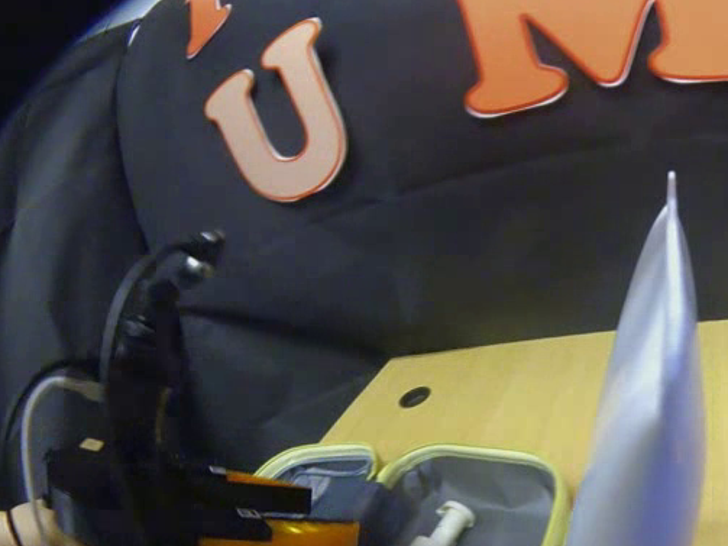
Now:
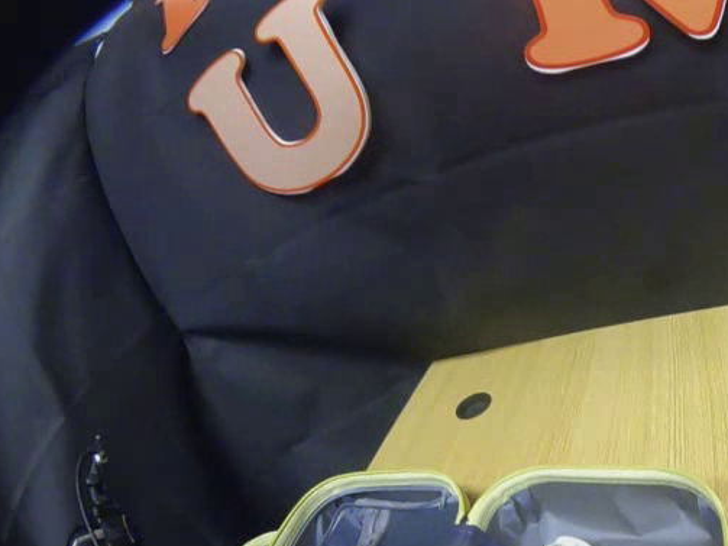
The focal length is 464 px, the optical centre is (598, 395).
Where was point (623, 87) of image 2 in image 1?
[548, 126]
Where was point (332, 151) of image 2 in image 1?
[315, 169]
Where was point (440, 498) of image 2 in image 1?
[365, 466]
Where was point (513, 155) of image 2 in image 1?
[457, 186]
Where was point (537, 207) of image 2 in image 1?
[475, 231]
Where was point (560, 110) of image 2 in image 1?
[497, 146]
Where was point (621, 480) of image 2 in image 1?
[500, 458]
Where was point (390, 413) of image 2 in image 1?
[347, 399]
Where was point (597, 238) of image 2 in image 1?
[524, 259]
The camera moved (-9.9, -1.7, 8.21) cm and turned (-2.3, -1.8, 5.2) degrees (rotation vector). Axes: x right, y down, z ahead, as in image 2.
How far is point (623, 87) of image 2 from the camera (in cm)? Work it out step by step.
Same point in image 1: (548, 126)
Lens distortion: too large to triangulate
Depth by eye ≈ 35.3 cm
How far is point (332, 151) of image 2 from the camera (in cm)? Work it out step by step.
Same point in image 1: (315, 169)
Lens distortion: too large to triangulate
Depth by eye ≈ 39.3 cm
